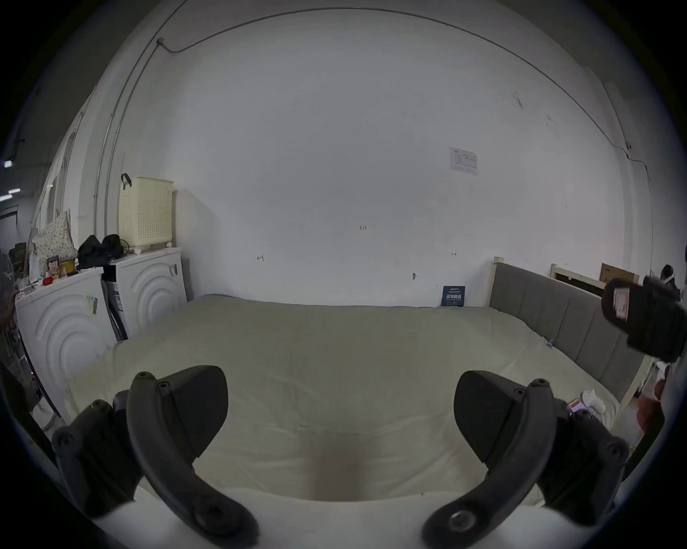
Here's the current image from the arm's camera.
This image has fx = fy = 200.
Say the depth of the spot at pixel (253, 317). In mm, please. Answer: 959
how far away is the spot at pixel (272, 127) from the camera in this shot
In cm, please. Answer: 102.3
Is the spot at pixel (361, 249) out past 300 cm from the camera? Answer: No
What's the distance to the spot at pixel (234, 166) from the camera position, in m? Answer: 1.084
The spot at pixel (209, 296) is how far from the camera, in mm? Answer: 1173
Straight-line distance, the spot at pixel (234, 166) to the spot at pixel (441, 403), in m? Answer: 1.596
